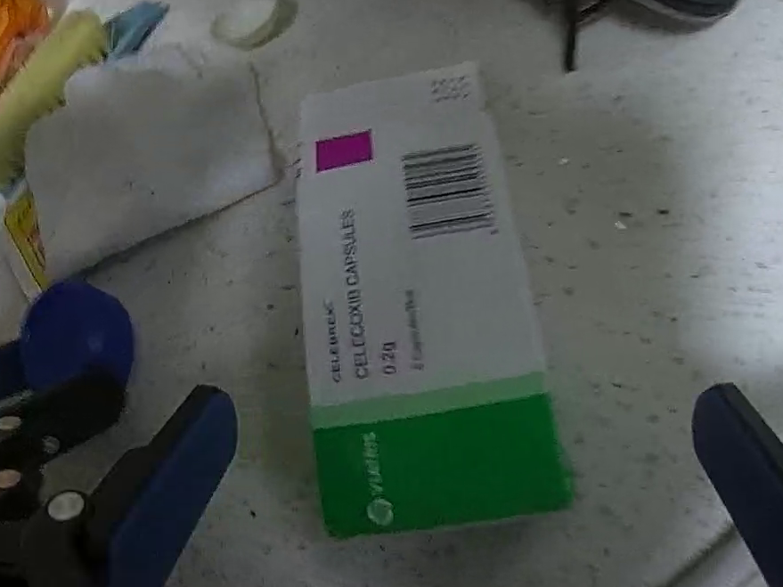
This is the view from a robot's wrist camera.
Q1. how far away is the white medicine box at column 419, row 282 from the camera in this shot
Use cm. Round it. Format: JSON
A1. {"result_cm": 14}

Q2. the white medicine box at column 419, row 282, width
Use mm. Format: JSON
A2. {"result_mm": 63}

